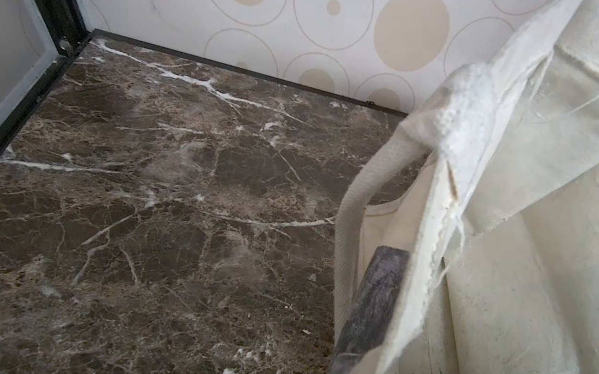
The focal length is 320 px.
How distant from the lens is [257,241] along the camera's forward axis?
0.33 metres

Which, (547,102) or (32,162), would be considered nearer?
(547,102)

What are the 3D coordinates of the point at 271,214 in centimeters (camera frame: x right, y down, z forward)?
(-2.7, 2.9, 35.5)

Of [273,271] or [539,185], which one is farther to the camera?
[273,271]

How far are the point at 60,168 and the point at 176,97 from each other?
140 mm

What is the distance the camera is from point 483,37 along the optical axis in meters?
0.44

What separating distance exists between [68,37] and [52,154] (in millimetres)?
203

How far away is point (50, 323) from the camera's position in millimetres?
270

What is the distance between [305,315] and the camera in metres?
0.29

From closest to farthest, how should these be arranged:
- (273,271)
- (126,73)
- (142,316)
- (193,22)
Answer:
(142,316)
(273,271)
(126,73)
(193,22)

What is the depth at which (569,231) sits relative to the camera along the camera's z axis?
0.678ft

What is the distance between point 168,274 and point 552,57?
310 mm

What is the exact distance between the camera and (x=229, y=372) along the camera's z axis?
26.2 cm

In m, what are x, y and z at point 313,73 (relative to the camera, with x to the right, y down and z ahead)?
(0.026, -0.159, 0.508)

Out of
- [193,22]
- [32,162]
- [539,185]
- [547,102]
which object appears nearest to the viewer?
[547,102]

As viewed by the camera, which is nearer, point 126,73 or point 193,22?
point 126,73

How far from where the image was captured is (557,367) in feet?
0.68

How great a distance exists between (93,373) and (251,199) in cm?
18.5

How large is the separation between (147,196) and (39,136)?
4.63 inches

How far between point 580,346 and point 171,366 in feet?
1.02

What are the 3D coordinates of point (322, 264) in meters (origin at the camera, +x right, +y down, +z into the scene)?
(0.025, 0.076, 0.328)

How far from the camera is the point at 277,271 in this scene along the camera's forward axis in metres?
0.32

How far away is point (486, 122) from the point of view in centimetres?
10.1
